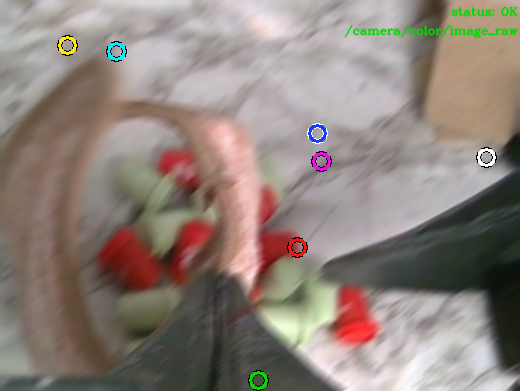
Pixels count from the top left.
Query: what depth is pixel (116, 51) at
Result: 49.6 cm.
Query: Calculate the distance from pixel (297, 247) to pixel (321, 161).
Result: 10.9 cm.
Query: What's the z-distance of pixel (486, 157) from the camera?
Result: 62.0 cm.
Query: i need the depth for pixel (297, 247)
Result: 45.9 cm.
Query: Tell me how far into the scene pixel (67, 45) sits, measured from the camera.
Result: 47.8 cm.
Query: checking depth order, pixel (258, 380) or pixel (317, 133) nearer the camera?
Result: Pixel (258, 380).
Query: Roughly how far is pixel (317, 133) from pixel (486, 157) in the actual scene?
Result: 20.8 cm.
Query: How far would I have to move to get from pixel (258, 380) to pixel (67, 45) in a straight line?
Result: 46.3 cm.
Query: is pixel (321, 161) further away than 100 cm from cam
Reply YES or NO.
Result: NO.
